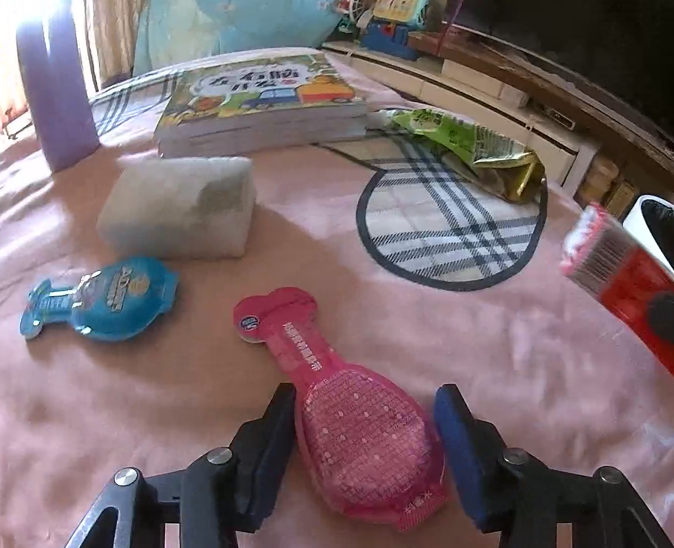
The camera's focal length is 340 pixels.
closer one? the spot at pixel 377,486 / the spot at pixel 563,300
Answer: the spot at pixel 377,486
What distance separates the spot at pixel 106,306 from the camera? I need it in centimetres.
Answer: about 12.5 cm
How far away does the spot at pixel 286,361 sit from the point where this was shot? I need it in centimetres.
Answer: about 11.9 cm
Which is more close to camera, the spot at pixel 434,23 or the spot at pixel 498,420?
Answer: the spot at pixel 498,420
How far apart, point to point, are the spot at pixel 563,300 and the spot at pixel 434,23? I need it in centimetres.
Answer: about 127.8 cm
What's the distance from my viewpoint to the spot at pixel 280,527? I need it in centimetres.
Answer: about 8.7 cm
